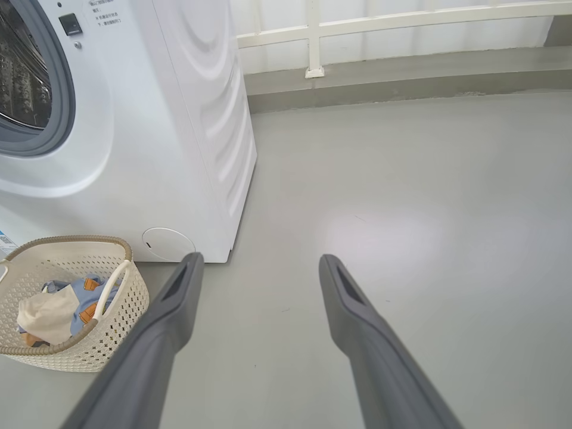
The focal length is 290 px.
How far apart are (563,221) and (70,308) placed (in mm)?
933

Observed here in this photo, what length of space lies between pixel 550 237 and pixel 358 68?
86.8 centimetres

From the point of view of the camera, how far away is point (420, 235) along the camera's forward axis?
0.630 metres

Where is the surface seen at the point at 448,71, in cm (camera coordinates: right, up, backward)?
(55.1, 48.3, -105.8)

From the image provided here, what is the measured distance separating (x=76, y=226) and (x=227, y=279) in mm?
320

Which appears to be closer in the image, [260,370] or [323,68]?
[260,370]

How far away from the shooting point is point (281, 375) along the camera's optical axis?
0.451m

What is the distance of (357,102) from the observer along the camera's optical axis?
1.105 meters

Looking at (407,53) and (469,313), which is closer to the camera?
(469,313)

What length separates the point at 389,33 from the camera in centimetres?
120.5

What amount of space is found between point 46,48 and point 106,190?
221mm

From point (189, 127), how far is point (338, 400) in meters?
0.442

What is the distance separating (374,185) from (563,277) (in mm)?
380

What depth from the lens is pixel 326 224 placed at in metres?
0.677

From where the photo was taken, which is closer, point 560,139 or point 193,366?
point 193,366

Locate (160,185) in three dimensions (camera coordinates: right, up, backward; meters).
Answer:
(-0.199, 0.046, -0.458)

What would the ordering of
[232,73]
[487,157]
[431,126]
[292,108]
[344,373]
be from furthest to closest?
[292,108] → [431,126] → [487,157] → [232,73] → [344,373]

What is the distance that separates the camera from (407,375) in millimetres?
65

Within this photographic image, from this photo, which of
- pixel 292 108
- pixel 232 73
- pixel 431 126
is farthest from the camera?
pixel 292 108

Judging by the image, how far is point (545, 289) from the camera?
518mm

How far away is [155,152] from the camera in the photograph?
0.415 metres

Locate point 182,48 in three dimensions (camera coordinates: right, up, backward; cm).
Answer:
(-14.2, 23.1, -39.8)

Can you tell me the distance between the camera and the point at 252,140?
820 mm
